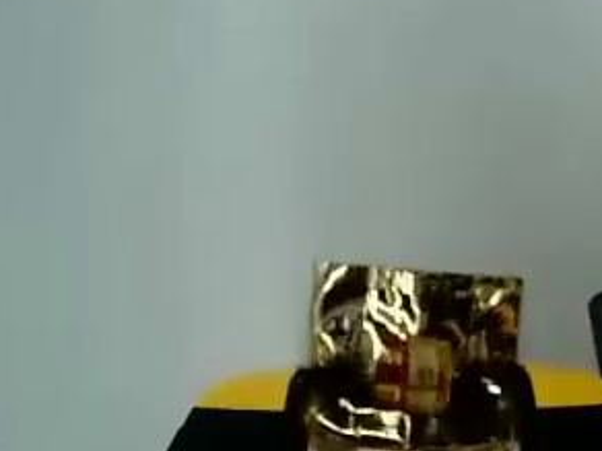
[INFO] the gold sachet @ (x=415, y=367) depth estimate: 12.4 centimetres.
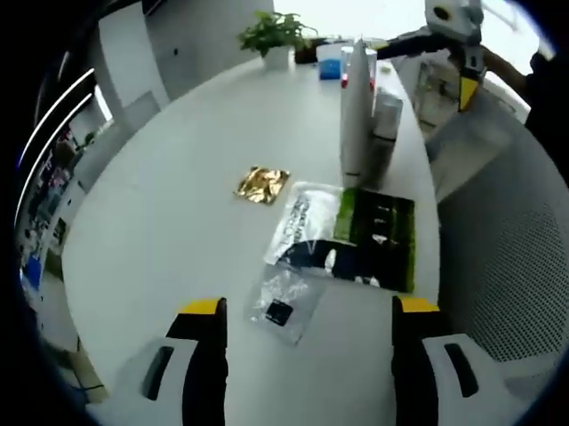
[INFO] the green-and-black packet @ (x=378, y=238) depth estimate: 19.3 centimetres.
